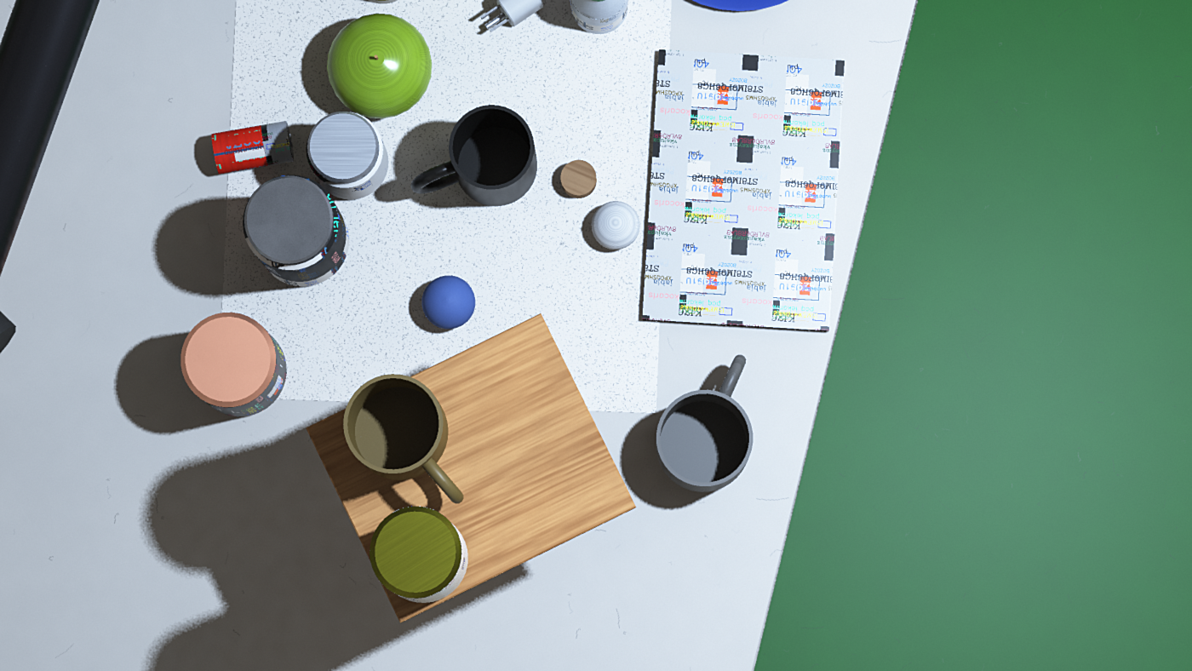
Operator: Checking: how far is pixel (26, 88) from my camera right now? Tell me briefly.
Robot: Pixel (26, 88) sits 285 centimetres from the camera.
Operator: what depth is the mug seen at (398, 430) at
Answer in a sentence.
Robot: The distance between the camera and the mug seen at (398, 430) comes out to 313 centimetres.
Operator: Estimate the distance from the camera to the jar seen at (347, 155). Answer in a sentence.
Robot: The distance between the camera and the jar seen at (347, 155) comes out to 328 centimetres.
